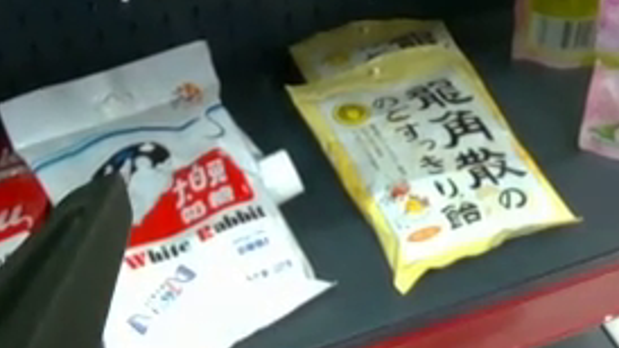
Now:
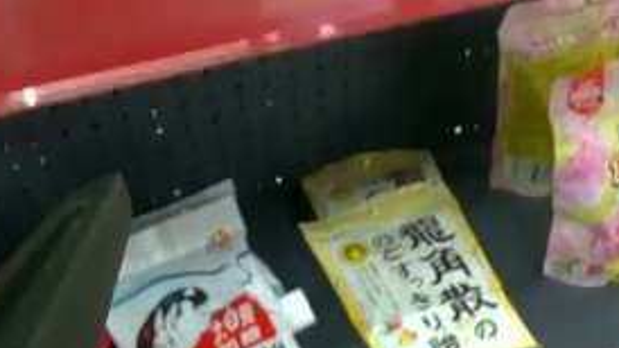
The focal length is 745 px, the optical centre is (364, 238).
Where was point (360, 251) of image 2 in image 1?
[358, 112]
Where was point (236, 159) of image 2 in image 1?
[209, 10]
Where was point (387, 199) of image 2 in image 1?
[390, 60]
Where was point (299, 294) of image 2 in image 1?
[282, 157]
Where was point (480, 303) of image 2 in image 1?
[504, 171]
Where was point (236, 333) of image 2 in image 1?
[203, 194]
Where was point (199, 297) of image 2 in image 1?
[159, 153]
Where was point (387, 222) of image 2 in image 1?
[391, 85]
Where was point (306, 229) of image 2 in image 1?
[293, 91]
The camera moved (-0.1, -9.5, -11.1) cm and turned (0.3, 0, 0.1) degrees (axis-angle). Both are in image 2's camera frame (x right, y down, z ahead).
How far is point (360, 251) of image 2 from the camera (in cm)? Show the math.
In image 1: (358, 112)
Lens distortion: small
Without the rotation = (358, 112) rotated by (-0.3, 0, -0.1) degrees = (358, 116)
Shift in y = 116 - 251 = -135 px
Pixels from centre = 116 - 238 = -122 px
Depth = (focal length · move down - pixels from centre · move ahead) / shift = (745 · (-9.5) - (-122) · (-11.1)) / (-135) = (-7077.5 - 1354.2) / (-135) = -8431.7 / (-135) = 62.5 cm
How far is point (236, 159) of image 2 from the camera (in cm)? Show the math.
In image 1: (209, 10)
Lens distortion: small
Without the rotation = (209, 10) rotated by (-0.3, 0, -0.1) degrees = (209, 15)
Shift in y = 15 - 159 = -144 px
Pixels from centre = 15 - 238 = -223 px
Depth = (focal length · move down - pixels from centre · move ahead) / shift = (745 · (-9.5) - (-223) · (-11.1)) / (-144) = (-7077.5 - 2475.3) / (-144) = -9552.8 / (-144) = 66.3 cm
